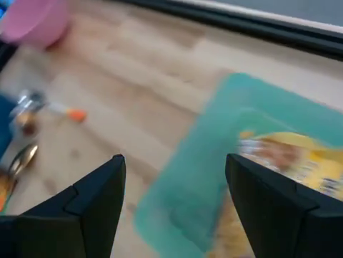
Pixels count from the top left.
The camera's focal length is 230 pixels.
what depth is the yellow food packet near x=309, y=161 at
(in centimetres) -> approx. 18.6 cm
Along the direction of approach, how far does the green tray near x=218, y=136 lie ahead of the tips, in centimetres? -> approx. 16.8 cm
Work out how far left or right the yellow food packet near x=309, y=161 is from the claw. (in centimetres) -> 11.1 cm to the right
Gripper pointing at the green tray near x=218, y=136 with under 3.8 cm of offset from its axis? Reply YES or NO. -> NO
